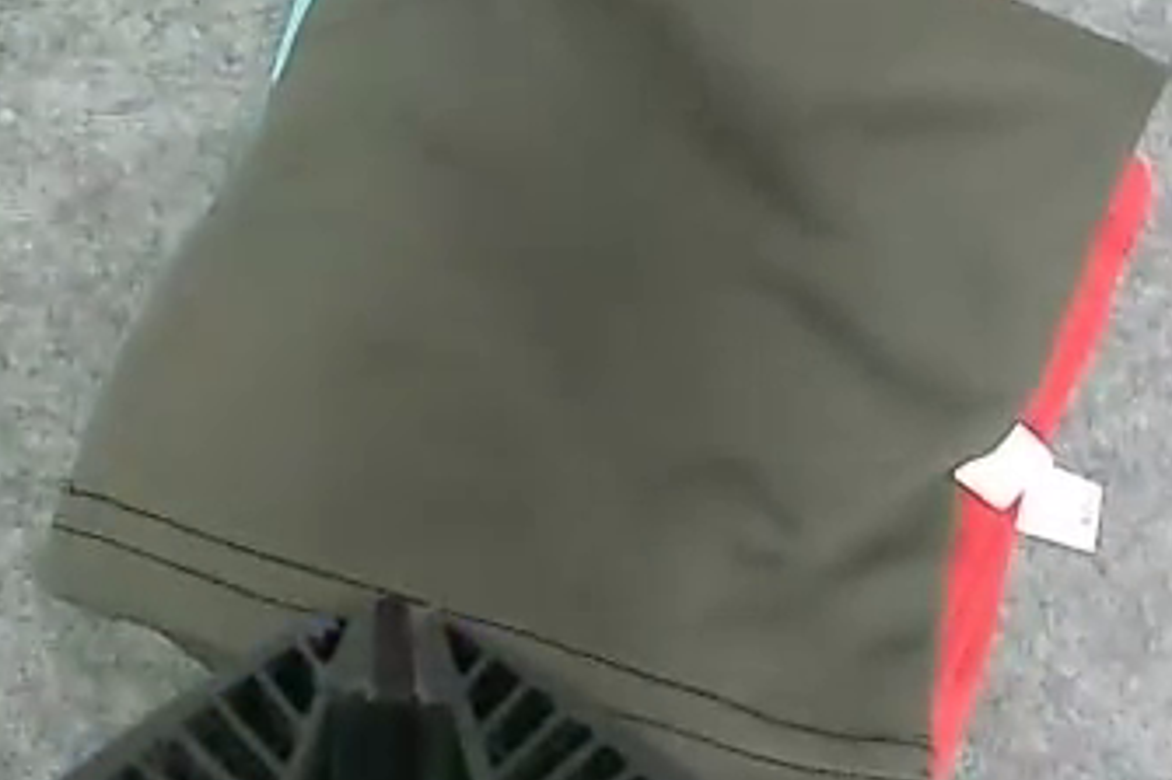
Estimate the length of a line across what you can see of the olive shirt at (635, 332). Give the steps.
Real span ≈ 14.5 cm
Endpoints: (221, 198), (983, 445)
Span in pixels = √((983 - 221)² + (445 - 198)²) = 801 px
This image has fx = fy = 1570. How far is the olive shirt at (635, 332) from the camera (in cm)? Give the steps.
Depth = focal length · real span / span in pixels = 1570 · 14.5 / 801 = 28.4 cm
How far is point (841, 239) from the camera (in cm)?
28.8
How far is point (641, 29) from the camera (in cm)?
30.0
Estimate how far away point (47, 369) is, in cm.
32.1
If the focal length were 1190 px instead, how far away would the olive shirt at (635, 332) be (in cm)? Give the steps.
Depth = focal length · real span / span in pixels = 1190 · 14.5 / 801 = 21.5 cm
